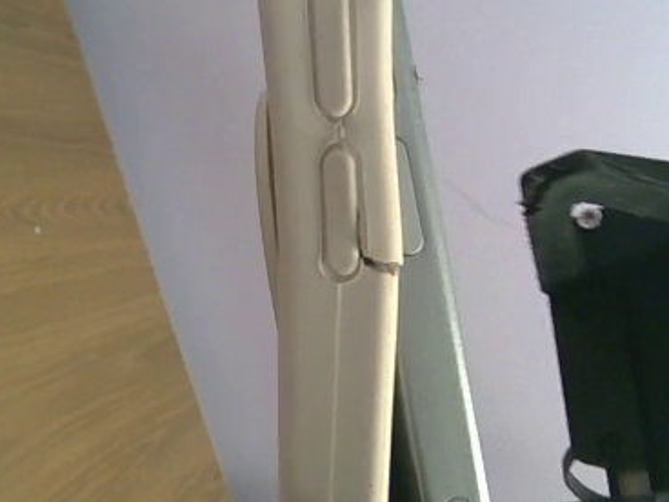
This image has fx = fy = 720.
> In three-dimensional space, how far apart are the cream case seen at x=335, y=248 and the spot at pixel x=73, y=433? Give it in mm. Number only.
494
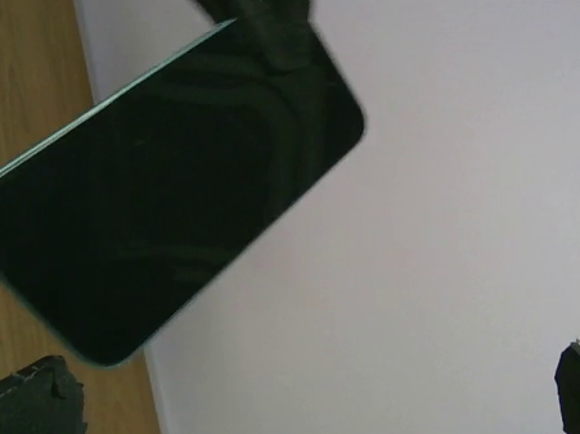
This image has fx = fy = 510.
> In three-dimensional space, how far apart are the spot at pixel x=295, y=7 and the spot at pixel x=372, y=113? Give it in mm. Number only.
392
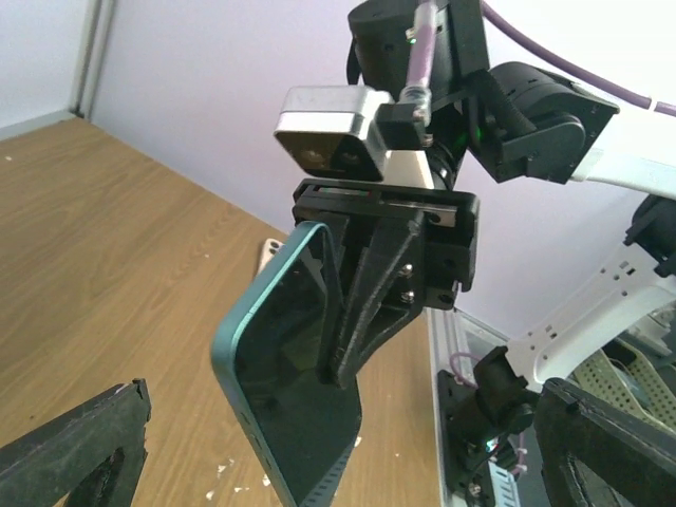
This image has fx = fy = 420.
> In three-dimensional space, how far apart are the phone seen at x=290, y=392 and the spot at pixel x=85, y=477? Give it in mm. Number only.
81
